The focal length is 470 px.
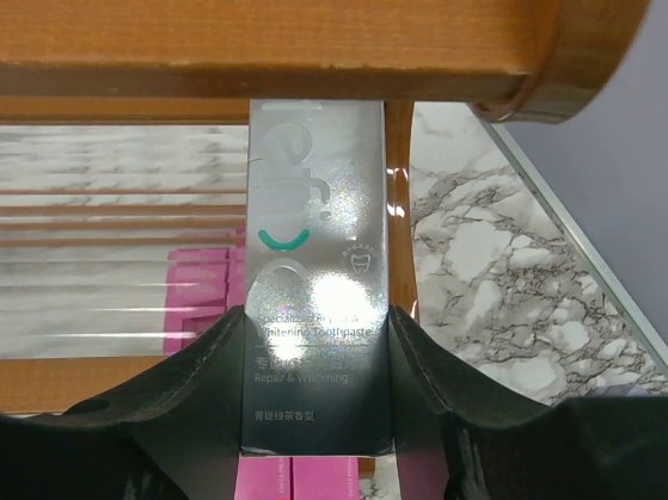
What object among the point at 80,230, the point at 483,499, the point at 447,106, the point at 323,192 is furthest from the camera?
the point at 447,106

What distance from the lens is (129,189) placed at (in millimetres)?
368

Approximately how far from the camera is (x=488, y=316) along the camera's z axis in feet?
1.155

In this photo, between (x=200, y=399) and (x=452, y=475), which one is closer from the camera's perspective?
(x=452, y=475)

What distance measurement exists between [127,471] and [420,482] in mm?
54

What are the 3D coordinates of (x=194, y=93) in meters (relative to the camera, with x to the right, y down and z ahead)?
(-0.020, -0.022, 0.067)

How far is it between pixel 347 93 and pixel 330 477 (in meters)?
0.241

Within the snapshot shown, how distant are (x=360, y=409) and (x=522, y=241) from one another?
29.0 centimetres

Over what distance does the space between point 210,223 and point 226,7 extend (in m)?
0.302

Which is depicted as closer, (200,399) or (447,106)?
(200,399)

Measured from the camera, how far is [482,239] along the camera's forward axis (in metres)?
0.373

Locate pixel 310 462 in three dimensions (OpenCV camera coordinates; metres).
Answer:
(-0.013, 0.119, 0.259)

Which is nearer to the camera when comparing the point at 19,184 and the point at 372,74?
the point at 372,74

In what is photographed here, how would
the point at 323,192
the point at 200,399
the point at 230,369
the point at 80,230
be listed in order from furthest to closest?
1. the point at 80,230
2. the point at 323,192
3. the point at 230,369
4. the point at 200,399

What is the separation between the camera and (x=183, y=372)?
0.093m

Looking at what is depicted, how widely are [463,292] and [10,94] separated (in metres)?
0.329

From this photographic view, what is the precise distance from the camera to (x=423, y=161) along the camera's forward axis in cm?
39.3

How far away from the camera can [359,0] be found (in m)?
0.063

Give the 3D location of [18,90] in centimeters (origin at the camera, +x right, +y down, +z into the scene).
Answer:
(-4.4, -2.2, 6.6)

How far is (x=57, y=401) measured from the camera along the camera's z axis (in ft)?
0.552

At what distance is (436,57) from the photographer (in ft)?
0.203

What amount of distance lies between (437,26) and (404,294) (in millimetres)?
113

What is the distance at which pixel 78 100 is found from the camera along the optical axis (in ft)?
0.668
